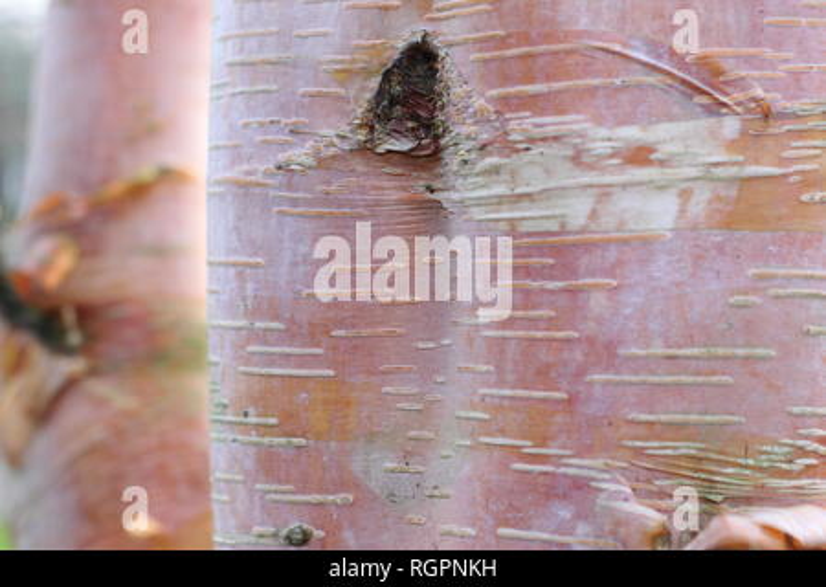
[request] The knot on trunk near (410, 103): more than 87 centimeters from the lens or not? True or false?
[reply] false
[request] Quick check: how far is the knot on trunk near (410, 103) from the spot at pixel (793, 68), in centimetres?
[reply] roughly 12.4 centimeters
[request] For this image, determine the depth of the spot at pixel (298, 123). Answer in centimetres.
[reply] roughly 54.3 centimeters
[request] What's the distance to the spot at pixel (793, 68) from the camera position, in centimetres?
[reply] roughly 50.2 centimeters
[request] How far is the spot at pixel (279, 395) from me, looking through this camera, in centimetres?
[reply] roughly 54.8 centimeters
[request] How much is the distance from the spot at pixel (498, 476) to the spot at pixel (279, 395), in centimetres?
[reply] roughly 8.5 centimeters
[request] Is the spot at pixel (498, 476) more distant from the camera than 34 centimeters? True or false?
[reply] true
